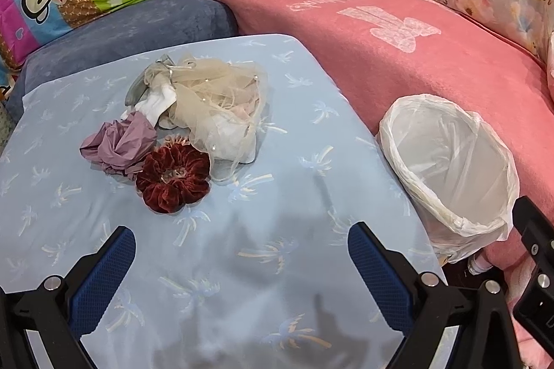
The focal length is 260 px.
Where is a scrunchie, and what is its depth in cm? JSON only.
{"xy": [173, 177], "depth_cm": 28.7}
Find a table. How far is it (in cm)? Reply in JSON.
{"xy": [59, 213], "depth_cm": 27.3}
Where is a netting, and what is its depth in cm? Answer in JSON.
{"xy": [220, 103], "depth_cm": 30.3}
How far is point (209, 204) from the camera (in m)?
0.277
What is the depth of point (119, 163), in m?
0.273
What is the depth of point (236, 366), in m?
0.166
